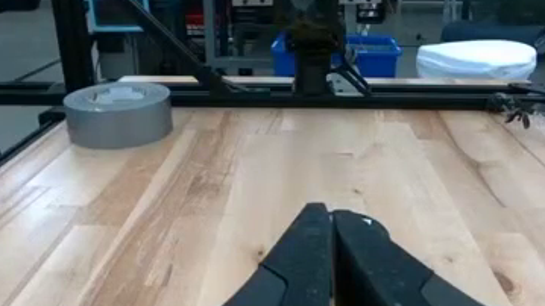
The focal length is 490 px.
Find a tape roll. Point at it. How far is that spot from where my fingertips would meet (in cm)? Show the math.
Where the fingertips would meet: at (332, 227), depth ≈ 10.9 cm
Tape roll: at (119, 112), depth ≈ 58.9 cm
Forward = object depth - fingertip depth = 58.9 - 10.9 = 48.0 cm
Right of the fingertips ≈ -20.9 cm
Down from the fingertips ≈ -5.6 cm
Total distance = √(forward² + right² + down²) = √(48.0² + (-20.9)² + (-5.6)²) = 52.7 cm
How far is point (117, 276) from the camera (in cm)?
37.2
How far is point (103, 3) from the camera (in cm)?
242.8
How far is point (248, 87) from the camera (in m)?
0.814
